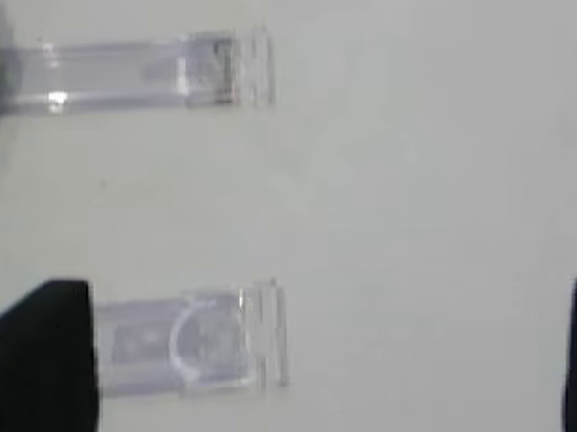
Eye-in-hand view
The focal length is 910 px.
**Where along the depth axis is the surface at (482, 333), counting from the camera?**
34.1 cm.

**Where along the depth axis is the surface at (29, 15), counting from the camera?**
42.5 cm.

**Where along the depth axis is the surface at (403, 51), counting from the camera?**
40.7 cm.

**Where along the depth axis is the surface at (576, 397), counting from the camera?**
11.7 cm.

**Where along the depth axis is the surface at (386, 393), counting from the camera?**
33.1 cm.

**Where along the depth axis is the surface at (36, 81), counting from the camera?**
40.5 cm.

